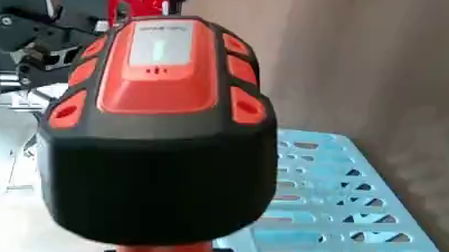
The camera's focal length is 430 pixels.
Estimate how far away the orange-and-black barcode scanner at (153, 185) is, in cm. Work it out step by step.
Real span ~ 6.2 cm
Edges: (54, 218), (276, 146)
Span in the image = sqrt((276 - 54)**2 + (218 - 146)**2) = 233 px
Distance from the camera = focal length * real span / span in the image = 430 * 6.2 / 233 = 11.4 cm
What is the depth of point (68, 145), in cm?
10.7
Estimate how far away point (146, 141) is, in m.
0.107
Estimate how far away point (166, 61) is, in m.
0.132
